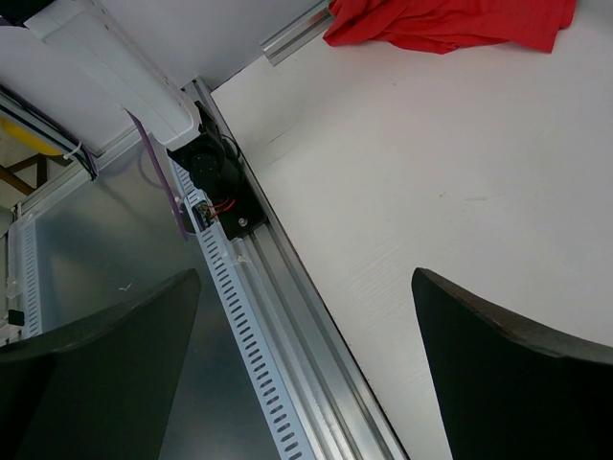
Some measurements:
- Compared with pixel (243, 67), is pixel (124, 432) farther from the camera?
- No
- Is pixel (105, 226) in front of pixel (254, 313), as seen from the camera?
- No
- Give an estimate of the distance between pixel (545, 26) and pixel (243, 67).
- 0.547 m
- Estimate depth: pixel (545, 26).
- 0.502 m
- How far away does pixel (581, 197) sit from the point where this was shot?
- 0.420 m
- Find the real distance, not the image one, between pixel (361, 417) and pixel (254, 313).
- 0.191 m
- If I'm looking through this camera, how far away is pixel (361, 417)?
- 0.413 m
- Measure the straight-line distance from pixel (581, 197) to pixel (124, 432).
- 0.493 m
